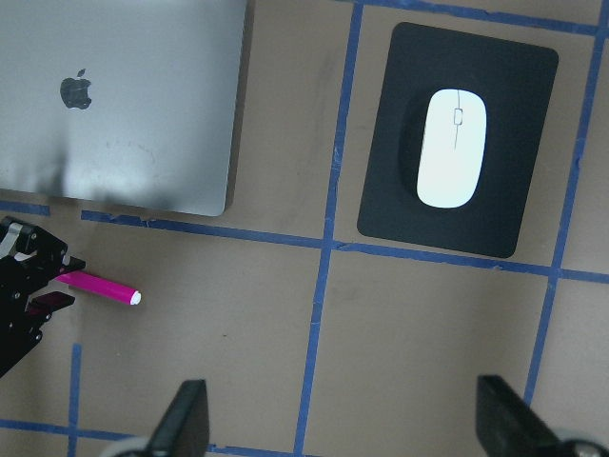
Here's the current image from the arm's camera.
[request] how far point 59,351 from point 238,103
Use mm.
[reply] Approximately 323 mm.
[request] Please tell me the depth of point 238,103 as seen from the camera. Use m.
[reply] Around 0.433 m.
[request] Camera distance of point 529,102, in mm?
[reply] About 436 mm from the camera.
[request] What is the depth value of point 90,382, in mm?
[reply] Maybe 475 mm.
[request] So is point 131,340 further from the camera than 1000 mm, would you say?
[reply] no
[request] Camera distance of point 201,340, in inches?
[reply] Looks like 18.5 in.
